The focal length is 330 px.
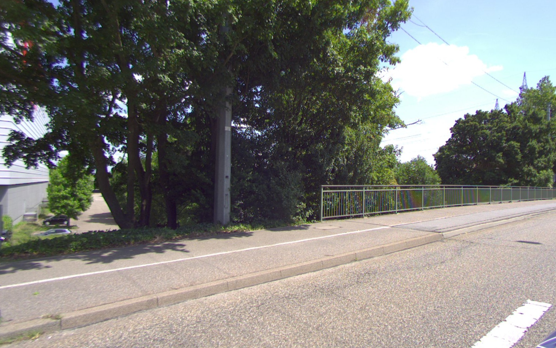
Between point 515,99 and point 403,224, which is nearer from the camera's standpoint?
point 403,224

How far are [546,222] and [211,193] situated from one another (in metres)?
12.5

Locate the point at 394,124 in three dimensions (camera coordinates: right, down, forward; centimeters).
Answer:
(665, -274, 1912)

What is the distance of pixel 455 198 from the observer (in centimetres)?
1854

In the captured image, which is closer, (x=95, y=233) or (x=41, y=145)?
(x=95, y=233)

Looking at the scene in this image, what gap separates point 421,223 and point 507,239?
8.31 ft

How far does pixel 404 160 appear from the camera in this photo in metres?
24.0

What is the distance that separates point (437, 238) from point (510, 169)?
39.1m

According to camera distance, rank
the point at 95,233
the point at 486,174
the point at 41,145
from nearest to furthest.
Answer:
the point at 95,233, the point at 41,145, the point at 486,174

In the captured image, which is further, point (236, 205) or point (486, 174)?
point (486, 174)

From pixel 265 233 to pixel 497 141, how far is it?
42158mm

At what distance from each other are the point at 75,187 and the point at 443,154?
44.4 m

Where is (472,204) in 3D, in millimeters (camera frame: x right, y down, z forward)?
(11699, 1757, 19947)

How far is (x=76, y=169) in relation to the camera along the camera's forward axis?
1679 centimetres

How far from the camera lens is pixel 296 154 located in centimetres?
1354

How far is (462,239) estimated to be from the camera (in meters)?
8.96

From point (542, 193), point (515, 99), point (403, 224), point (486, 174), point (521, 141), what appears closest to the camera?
point (403, 224)

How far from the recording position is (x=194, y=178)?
10.5 meters

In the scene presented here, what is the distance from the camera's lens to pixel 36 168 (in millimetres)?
11742

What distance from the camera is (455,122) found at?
151 feet

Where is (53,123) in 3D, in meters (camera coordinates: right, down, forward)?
(-4.28, -0.93, 6.41)

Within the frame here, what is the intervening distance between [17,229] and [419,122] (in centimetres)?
5145

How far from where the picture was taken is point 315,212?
43.2 ft
